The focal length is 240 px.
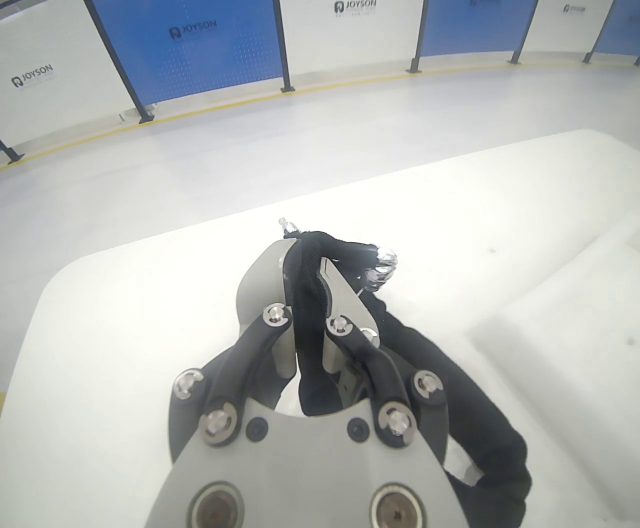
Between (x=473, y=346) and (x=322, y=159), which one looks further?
(x=322, y=159)

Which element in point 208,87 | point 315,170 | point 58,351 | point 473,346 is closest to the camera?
point 473,346

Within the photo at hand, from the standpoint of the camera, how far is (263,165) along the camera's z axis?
162.8 centimetres

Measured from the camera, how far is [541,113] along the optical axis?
185.5cm

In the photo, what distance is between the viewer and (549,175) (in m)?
0.34

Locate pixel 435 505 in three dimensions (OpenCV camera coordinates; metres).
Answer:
(0.026, 0.049, 0.045)

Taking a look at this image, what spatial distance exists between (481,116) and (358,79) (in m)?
1.32

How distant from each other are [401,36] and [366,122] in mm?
1282

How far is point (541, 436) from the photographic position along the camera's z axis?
148 millimetres

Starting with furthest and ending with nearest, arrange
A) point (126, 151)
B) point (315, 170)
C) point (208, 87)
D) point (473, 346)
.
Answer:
point (208, 87), point (126, 151), point (315, 170), point (473, 346)

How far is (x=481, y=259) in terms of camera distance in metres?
0.26

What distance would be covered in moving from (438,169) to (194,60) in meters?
2.74

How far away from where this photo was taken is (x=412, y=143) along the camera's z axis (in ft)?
5.49

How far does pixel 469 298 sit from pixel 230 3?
112.07 inches

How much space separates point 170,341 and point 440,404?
240 mm

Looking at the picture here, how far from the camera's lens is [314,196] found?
0.34m

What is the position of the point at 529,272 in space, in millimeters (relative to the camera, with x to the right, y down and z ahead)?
(228, 9, 239)

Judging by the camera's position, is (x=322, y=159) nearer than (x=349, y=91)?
Yes

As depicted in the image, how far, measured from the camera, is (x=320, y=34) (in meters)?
2.14

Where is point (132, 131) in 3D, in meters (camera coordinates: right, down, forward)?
(-1.693, -1.262, 2.166)

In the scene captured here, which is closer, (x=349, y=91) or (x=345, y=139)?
(x=345, y=139)

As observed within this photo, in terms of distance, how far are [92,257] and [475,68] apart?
12.557 feet

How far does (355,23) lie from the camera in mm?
2116
